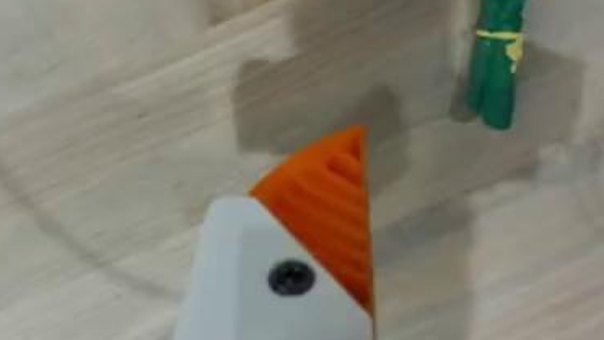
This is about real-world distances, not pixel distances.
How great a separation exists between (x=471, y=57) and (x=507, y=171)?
68 millimetres

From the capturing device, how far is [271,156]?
12.54 inches

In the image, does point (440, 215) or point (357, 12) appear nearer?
point (357, 12)

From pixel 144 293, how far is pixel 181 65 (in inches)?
4.87

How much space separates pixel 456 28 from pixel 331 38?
0.220 ft

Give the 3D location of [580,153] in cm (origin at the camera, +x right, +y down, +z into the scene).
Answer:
(15.8, -0.9, 32.3)

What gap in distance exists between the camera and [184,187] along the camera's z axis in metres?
0.320

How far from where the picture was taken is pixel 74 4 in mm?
299

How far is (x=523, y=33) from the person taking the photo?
307mm

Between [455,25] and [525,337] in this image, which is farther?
[525,337]

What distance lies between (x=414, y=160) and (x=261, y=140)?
0.274 feet

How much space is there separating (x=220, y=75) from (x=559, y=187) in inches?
7.80

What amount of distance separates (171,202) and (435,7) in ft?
0.566

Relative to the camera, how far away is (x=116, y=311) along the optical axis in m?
0.333

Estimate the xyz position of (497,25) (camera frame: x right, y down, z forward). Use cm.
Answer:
(9.9, -7.3, 28.9)

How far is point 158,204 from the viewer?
0.321 metres

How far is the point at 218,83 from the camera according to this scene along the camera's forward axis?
309 mm

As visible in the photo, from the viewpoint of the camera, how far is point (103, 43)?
303mm

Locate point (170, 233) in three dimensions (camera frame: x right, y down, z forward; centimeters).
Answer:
(-6.9, 3.3, 32.5)

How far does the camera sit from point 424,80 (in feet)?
1.022
